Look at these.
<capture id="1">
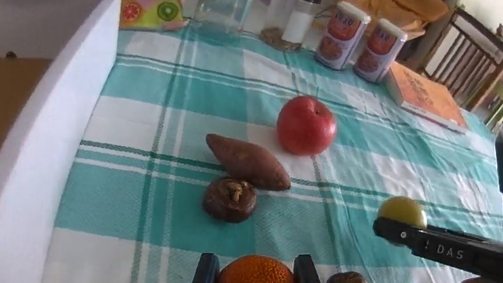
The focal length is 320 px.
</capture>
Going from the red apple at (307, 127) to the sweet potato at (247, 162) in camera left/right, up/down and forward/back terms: 6.3 centimetres left, 4.0 centimetres down and 3.8 centimetres back.
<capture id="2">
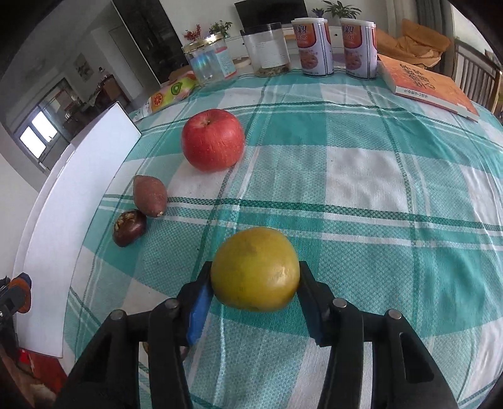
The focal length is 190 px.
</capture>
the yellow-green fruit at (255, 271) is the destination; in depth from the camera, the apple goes closer
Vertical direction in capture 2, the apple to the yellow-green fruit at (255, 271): down.
